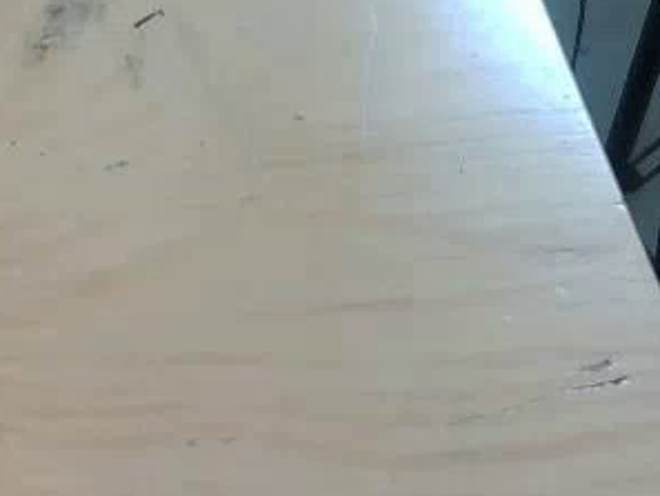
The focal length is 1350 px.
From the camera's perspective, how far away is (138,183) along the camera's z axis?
35.0 centimetres

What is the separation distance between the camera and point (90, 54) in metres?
0.38

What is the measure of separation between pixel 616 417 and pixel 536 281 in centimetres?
4.0

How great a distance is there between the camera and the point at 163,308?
32.8 centimetres

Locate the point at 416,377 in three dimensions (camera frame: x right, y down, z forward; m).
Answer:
(0.020, 0.030, 0.319)

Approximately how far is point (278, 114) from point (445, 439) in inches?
4.09

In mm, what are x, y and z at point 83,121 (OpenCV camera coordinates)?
(-66, -34, 361)

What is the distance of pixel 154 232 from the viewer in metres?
0.34

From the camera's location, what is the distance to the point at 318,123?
1.190ft

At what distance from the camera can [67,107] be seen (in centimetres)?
36.4

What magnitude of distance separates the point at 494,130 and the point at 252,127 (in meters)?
0.06

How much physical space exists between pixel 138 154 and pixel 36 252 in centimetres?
4.0

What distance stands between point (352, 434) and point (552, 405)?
0.05 metres

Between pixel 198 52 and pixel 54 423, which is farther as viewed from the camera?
pixel 198 52

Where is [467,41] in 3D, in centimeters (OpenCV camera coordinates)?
(3.8, -5.7, 38.1)

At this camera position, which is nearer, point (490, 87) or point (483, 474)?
point (483, 474)

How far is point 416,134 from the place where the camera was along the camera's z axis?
362 millimetres

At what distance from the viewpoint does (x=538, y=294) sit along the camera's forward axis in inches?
13.13

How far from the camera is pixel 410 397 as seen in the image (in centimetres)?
31.6

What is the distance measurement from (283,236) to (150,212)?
0.04 meters

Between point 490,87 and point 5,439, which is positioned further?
point 490,87
